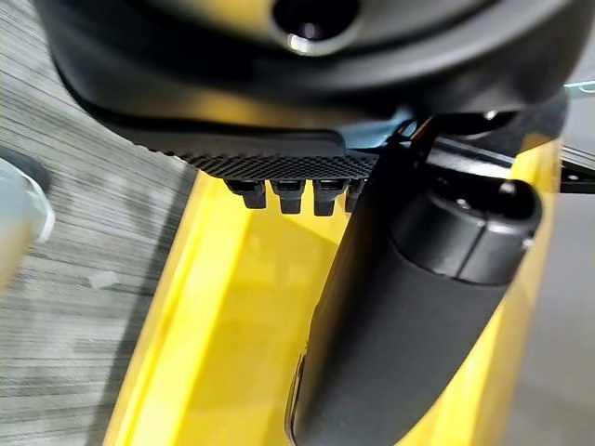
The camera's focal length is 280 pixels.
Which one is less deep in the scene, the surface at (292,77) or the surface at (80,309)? the surface at (292,77)
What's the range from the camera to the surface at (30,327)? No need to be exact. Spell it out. nineteen inches
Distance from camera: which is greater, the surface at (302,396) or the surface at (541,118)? the surface at (302,396)
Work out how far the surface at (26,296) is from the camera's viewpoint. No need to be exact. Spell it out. eighteen inches
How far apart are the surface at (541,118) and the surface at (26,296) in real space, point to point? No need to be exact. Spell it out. twenty-seven inches
